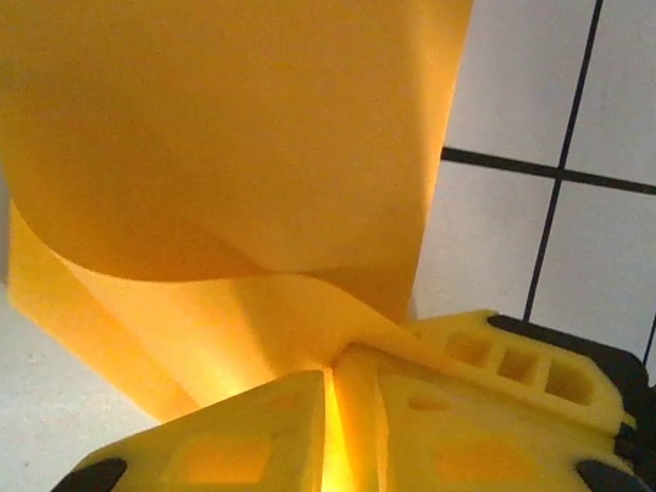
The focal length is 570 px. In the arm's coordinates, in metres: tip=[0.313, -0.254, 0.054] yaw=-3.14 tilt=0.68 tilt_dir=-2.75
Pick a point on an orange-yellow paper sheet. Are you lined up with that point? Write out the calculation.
Orange-yellow paper sheet: pixel (232, 19)
Spot straight below the gripper: (230, 310)
Offset right in the picture ≈ 0.003 m
Offset up in the picture ≈ 0.062 m
Picture right, in the arm's axes = (cos(yaw), sin(yaw)) = (cos(-3.14), sin(-3.14)) = (-1.000, -0.002)
Picture up, in the arm's axes = (-sin(yaw), cos(yaw)) = (0.002, -1.000)
Move = offset right × picture right + offset up × picture up = 0.003 × (-1.000, -0.002) + 0.062 × (0.002, -1.000) = (-0.003, -0.062) m
Target = tip + move = (0.313, -0.254) + (-0.003, -0.062) = (0.310, -0.316) m
Distance to move = √((-0.003)² + (-0.062)²) = 0.062 m
Lined up (within 0.02 m)? 0.062 ≥ 0.02, so no
